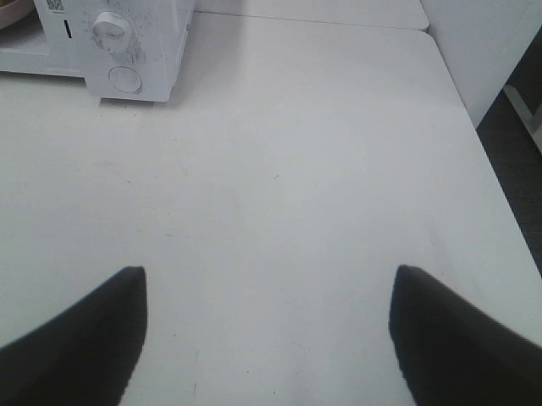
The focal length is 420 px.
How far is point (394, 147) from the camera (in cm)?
52.0
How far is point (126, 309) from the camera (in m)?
0.102
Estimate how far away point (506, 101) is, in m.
1.837
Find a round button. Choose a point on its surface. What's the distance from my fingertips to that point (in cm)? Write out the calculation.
Where the fingertips would meet: pixel (271, 296), depth ≈ 12.0 cm
Round button: pixel (124, 78), depth ≈ 48.4 cm
Ahead = object depth - fingertip depth = 48.4 - 12.0 = 36.4 cm
Right of the fingertips ≈ -16.6 cm
Down from the fingertips ≈ -15.4 cm
Total distance = √(ahead² + right² + down²) = √(36.4² + (-16.6)² + (-15.4)²) = 42.9 cm
